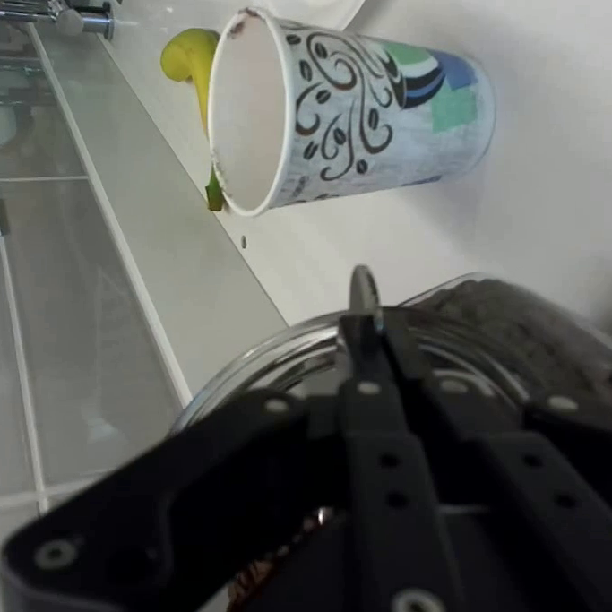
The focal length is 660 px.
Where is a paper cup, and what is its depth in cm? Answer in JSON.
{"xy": [350, 113], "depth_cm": 26.4}
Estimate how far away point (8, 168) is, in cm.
70.0
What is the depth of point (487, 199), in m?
0.313
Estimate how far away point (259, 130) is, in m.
0.318
